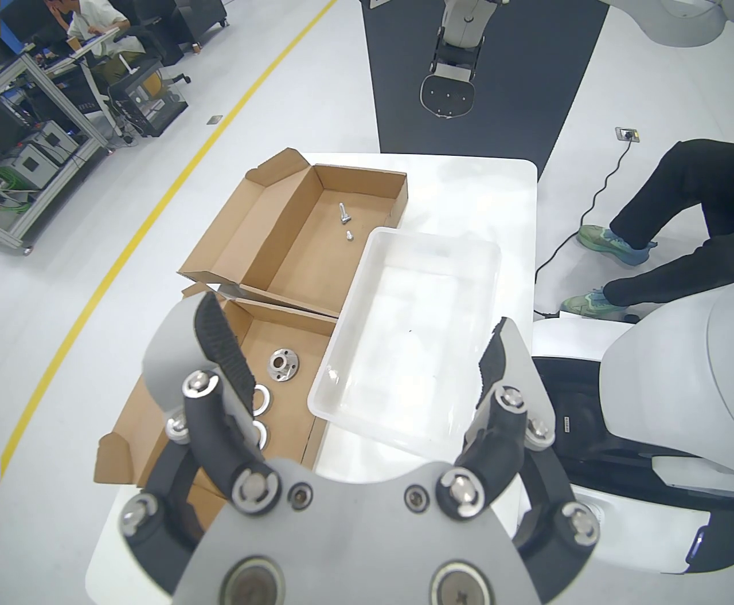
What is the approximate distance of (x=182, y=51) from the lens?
3.194m

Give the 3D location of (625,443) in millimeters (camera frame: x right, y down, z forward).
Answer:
(657, 335, 619)

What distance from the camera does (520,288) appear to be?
0.456 metres

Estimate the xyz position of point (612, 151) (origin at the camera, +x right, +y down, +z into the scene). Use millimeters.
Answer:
(1408, -856, 1398)

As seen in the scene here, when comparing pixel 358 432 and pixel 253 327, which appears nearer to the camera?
pixel 358 432

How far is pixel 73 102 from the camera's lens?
7.223 ft

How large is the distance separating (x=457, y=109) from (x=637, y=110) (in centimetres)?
225.8

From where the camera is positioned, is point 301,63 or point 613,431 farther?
point 301,63

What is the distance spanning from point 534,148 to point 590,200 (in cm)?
49.7

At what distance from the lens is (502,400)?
81 millimetres

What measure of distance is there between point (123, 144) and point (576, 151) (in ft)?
11.857

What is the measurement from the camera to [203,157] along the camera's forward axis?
2063mm

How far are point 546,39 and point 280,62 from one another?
9.236 ft

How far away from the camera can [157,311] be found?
1484 millimetres

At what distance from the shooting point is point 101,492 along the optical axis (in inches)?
43.60

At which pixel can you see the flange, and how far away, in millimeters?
(282, 364), 468 millimeters

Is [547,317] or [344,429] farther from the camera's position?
[547,317]

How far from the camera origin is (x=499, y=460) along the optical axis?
68 mm
